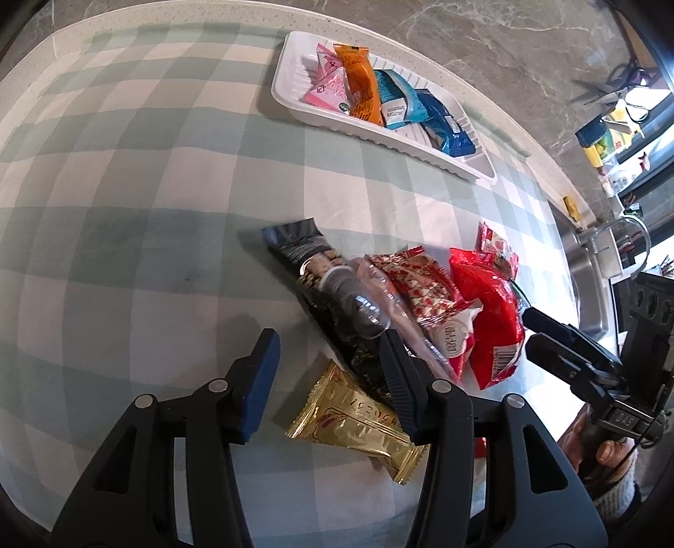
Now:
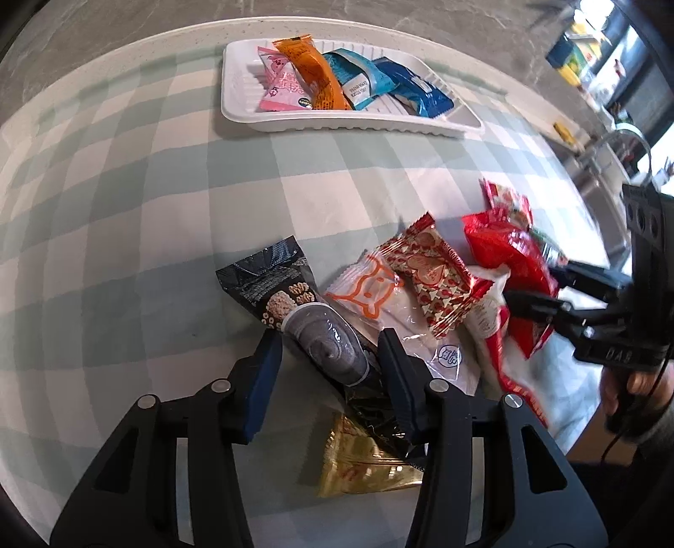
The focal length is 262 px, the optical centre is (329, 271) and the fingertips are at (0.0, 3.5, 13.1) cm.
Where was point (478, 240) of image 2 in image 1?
[460, 271]
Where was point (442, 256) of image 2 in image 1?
[431, 274]
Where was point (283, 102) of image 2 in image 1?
[326, 101]
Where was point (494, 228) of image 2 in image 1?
[478, 267]
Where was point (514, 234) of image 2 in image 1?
[495, 277]
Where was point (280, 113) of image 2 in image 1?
[321, 110]
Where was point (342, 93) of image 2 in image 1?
[380, 110]
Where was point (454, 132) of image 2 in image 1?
[468, 176]
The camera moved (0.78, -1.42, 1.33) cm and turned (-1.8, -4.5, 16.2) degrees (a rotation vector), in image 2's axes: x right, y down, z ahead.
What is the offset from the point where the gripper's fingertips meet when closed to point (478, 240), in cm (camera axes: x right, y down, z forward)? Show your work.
Match in image 1: (460, 271)
Lens distortion: large, but it mostly cancels out here
Corrected for the turn = (460, 271) rotated by (1.8, 4.5, -16.2) degrees = (480, 221)
Parallax in y = 221 − 240 = -19 px
Pixels from centre = 221 − 271 = -50 px
Depth = (focal length × move down − pixels from centre × move ahead) ÷ parallax = (262 × (-1.42) − (-50) × 1.33) ÷ (-19) = (-372.04 − (-66.5)) ÷ (-19) = -305.54 ÷ (-19) = 16.1 cm
Right of the camera ≈ 10.4 cm
Down from the camera ≈ -2.2 cm
From the fingertips = (right, down, depth) − fingertips = (10.4, -2.2, 16.1) − (0.0, 3.5, 13.1) = (10.4, -5.7, 3.0) cm
Is that point where the fingertips would close? no
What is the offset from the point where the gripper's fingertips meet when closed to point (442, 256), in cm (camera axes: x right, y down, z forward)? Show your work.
Match in image 1: (431, 274)
Lens distortion: small
Corrected for the turn = (431, 274) rotated by (1.8, 4.5, -16.2) degrees = (451, 233)
Parallax in y = 233 − 256 = -23 px
Pixels from centre = 233 − 271 = -38 px
Depth = (focal length × move down − pixels from centre × move ahead) ÷ parallax = (262 × (-1.42) − (-38) × 1.33) ÷ (-23) = (-372.04 − (-50.54)) ÷ (-23) = -321.5 ÷ (-23) = 14.0 cm
Right of the camera ≈ 6.5 cm
Down from the camera ≈ -0.9 cm
From the fingertips = (right, down, depth) − fingertips = (6.5, -0.9, 14.0) − (0.0, 3.5, 13.1) = (6.5, -4.4, 0.9) cm
Is that point where the fingertips would close? no
